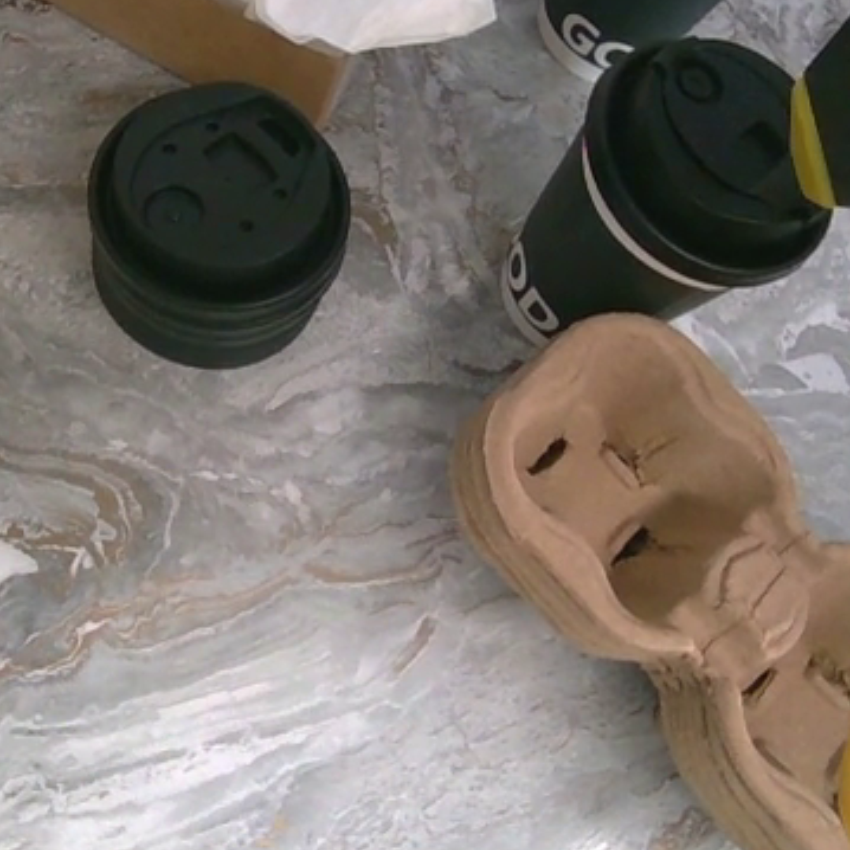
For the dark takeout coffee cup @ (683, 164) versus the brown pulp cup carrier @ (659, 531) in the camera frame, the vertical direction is up.
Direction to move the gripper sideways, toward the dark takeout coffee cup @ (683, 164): right.
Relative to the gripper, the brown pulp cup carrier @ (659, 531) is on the right.
